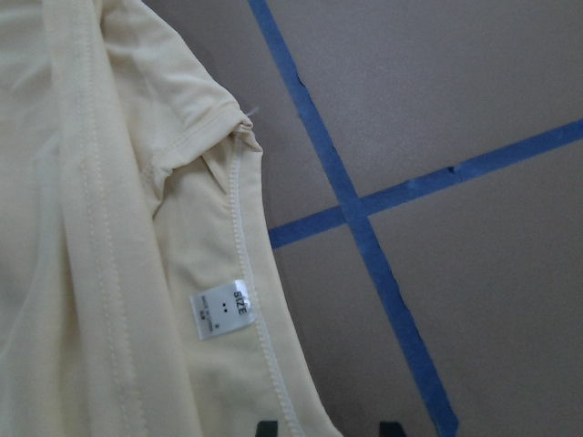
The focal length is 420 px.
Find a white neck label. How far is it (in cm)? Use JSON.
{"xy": [222, 315], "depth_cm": 18.2}
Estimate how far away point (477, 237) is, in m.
0.189
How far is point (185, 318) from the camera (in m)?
0.186
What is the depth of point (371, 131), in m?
0.216
